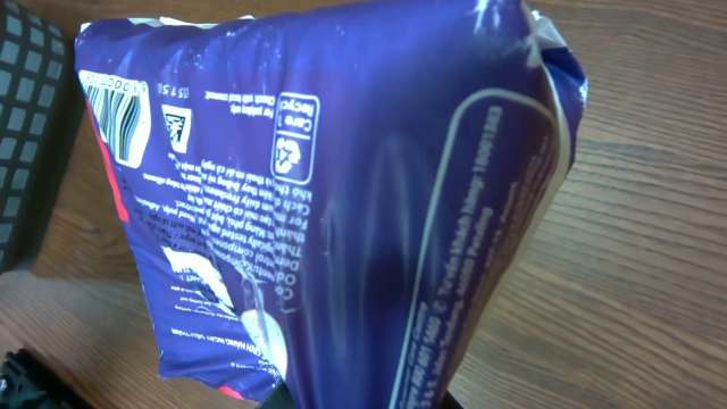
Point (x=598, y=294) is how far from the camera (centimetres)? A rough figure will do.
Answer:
29 cm
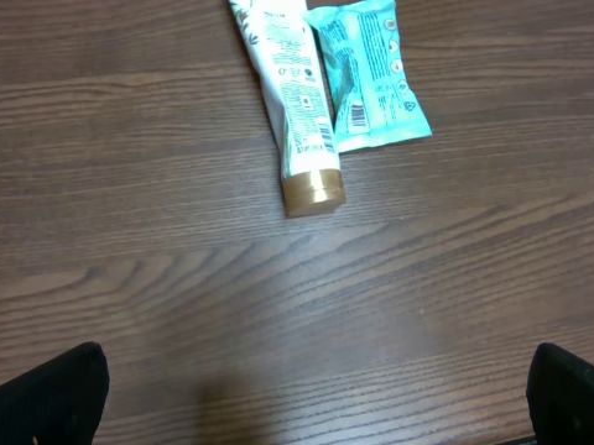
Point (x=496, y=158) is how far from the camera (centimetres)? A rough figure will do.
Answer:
37 cm
